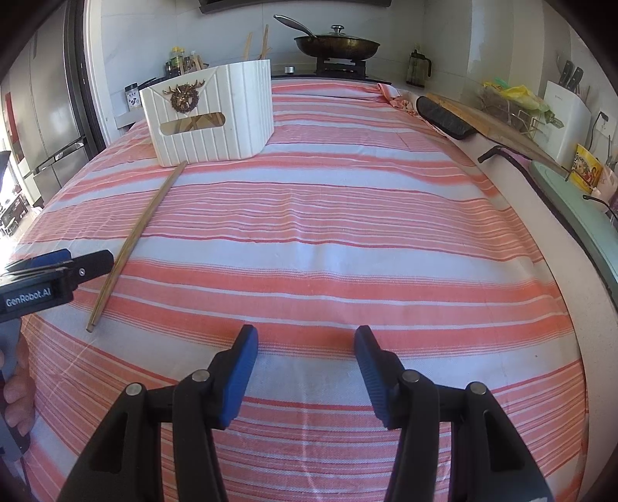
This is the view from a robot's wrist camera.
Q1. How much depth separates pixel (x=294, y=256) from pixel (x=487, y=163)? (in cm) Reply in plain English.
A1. Relative to the camera, pixel (x=487, y=163) is deeper than pixel (x=294, y=256) by 6.4 centimetres.

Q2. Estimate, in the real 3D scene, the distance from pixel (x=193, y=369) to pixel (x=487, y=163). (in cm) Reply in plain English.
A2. The estimated distance from pixel (x=487, y=163) to pixel (x=193, y=369) is 38.1 centimetres.

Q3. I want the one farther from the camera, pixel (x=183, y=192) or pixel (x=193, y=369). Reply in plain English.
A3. Of pixel (x=183, y=192) and pixel (x=193, y=369), the camera is farther from pixel (x=183, y=192).

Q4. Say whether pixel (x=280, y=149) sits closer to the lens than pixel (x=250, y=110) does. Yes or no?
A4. No

